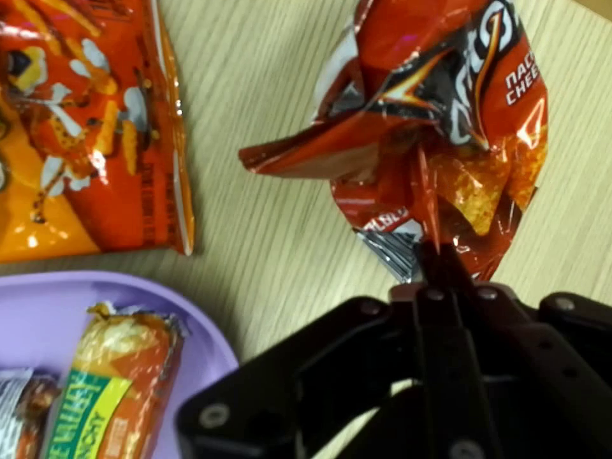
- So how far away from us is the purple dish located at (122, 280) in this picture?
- 19.1 centimeters.
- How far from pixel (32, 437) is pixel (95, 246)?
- 8.2 centimeters.
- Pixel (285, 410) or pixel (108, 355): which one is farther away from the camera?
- Pixel (108, 355).
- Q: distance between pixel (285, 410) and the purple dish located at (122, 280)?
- 12.5 centimeters.
